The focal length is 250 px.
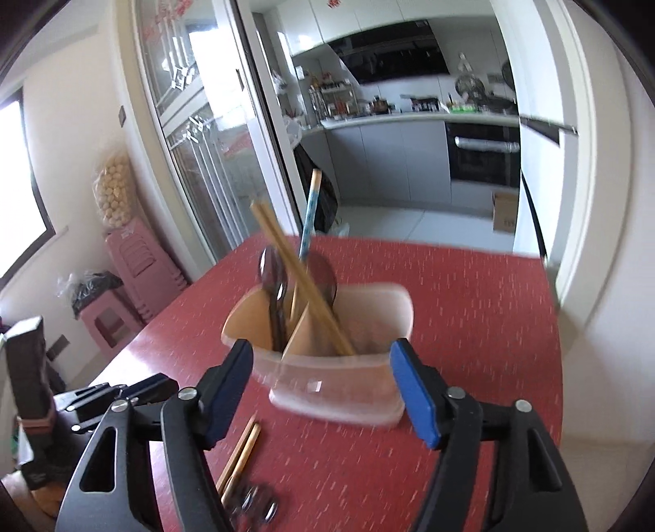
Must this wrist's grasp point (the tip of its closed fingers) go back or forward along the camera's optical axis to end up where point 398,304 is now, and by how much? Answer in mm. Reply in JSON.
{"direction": "forward", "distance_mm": 63}

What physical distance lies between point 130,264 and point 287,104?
196.8 centimetres

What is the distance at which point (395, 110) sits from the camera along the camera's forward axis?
1.664m

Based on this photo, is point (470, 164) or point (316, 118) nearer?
point (470, 164)

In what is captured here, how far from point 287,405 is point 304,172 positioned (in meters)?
0.845

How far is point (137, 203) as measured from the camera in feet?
3.849

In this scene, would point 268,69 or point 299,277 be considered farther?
point 268,69

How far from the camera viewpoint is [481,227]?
1463mm

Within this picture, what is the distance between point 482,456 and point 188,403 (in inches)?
9.98

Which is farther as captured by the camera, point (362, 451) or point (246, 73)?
point (246, 73)

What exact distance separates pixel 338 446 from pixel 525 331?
0.277 metres

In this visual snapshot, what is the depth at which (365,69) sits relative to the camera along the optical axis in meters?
1.660

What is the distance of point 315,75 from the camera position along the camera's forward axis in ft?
6.170

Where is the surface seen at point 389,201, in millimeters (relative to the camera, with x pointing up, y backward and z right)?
(641, -1954, 565)

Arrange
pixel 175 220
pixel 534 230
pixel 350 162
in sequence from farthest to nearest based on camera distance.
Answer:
pixel 350 162, pixel 175 220, pixel 534 230

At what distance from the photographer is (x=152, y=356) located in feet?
1.283

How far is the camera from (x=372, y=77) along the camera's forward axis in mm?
1692

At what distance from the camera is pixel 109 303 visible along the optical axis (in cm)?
107.8

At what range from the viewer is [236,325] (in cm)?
21.9

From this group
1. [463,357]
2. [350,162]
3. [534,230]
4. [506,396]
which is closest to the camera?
[506,396]

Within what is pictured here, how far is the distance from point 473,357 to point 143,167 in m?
1.442

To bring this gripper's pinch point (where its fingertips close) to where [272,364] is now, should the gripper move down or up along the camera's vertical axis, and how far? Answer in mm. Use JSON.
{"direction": "down", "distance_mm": 29}

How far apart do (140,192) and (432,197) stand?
201.0cm

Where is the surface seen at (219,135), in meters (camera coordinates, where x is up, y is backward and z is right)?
(0.433, -0.620, -0.304)

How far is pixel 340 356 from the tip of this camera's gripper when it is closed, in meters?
0.094

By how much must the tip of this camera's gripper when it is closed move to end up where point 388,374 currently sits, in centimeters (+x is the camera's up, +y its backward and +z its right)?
(-2.7, -2.8, 4.5)

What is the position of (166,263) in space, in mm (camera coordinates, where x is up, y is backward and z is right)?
(100, -1322, -937)
